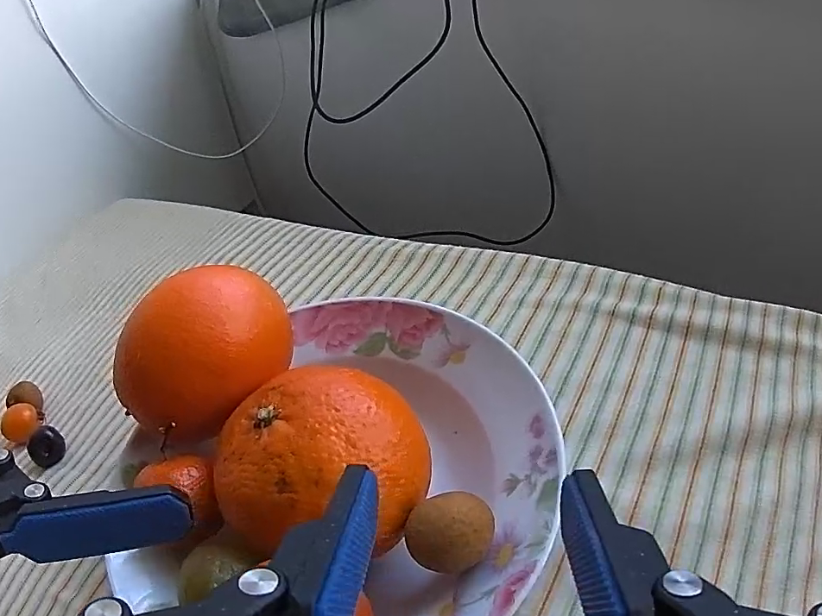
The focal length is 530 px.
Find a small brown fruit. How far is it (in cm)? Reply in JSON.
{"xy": [449, 532], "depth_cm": 14.6}
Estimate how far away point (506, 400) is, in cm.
19.4
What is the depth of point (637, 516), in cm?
17.9
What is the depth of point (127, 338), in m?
0.166
